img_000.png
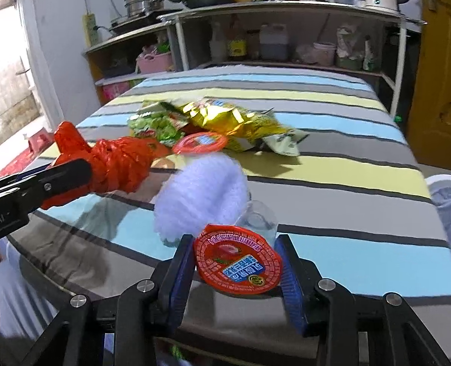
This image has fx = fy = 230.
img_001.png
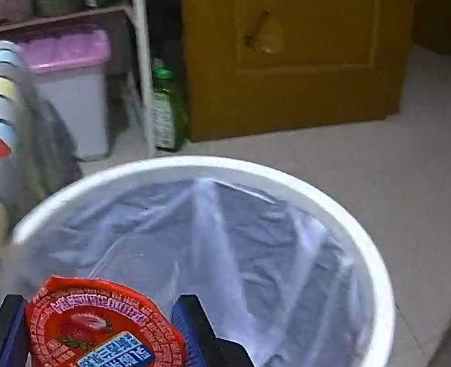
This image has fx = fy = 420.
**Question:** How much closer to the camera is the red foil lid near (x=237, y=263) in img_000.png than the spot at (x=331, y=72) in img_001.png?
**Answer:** 1.188 metres

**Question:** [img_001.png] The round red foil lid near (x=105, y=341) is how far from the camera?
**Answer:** ~0.096 metres

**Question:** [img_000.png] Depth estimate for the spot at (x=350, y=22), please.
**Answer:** ~0.783 metres

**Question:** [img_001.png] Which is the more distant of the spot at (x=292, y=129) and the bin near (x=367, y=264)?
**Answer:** The spot at (x=292, y=129)

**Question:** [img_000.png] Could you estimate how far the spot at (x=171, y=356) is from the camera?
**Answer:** ~0.104 metres

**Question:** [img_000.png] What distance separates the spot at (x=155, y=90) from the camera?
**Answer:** ~0.493 metres

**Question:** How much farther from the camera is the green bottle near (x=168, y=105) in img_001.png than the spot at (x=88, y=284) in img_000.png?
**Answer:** 0.992 metres

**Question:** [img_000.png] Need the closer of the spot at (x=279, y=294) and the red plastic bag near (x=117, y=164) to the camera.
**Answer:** The spot at (x=279, y=294)

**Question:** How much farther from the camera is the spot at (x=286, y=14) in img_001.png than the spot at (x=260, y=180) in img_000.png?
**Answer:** 0.923 metres

